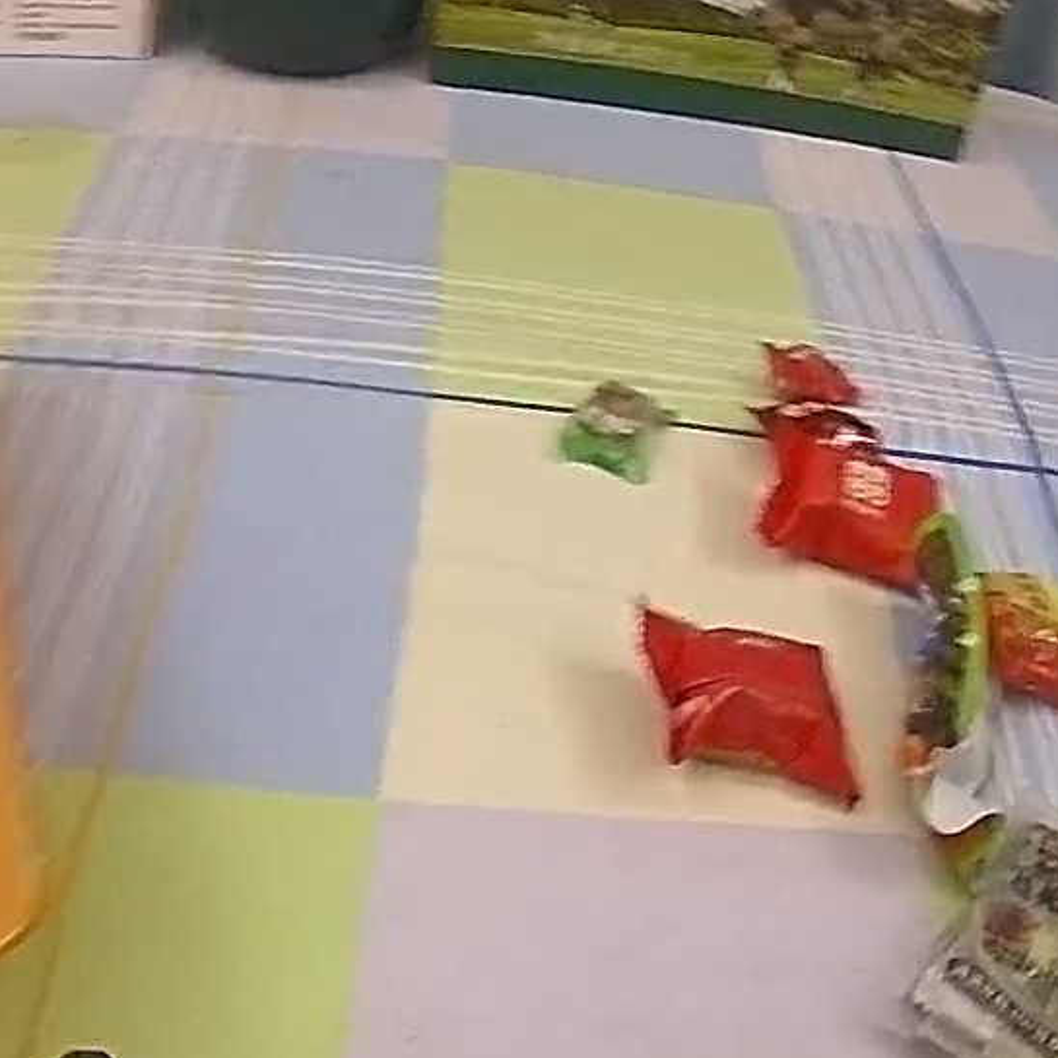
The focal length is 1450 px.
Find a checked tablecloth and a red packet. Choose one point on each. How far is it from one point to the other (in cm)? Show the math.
Checked tablecloth: pixel (614, 963), depth ≈ 34.2 cm
Red packet: pixel (750, 701), depth ≈ 37.6 cm
Difference in the image plane ≈ 7.2 cm
Depth difference = 37.6 - 34.2 = 3.4 cm
Straight-line distance = √(difference in the image plane² + depth difference²) = √(7.2² + 3.4²) = 8.0 cm
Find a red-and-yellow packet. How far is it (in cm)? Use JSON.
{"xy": [1041, 637], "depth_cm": 42.8}
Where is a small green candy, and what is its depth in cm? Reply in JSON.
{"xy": [614, 433], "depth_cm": 46.9}
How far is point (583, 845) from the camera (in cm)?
36.5
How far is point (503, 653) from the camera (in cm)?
40.6
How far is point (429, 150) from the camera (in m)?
0.605
